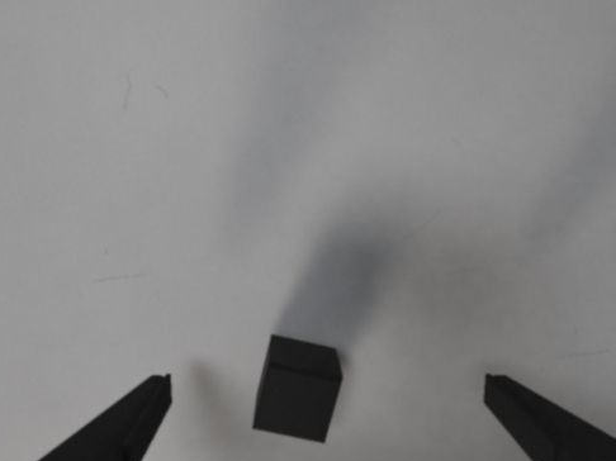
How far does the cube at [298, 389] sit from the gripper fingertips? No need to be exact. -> ~8 mm
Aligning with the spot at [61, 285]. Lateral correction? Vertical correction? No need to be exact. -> left: 84 mm, up: 25 mm
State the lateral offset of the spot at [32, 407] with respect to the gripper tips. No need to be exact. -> left: 98 mm
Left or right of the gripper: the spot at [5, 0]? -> left
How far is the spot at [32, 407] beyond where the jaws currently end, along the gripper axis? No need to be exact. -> ~22 mm
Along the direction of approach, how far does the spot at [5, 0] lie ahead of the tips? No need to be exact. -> ~17 mm
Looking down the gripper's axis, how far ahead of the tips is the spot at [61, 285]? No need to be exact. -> ~20 mm
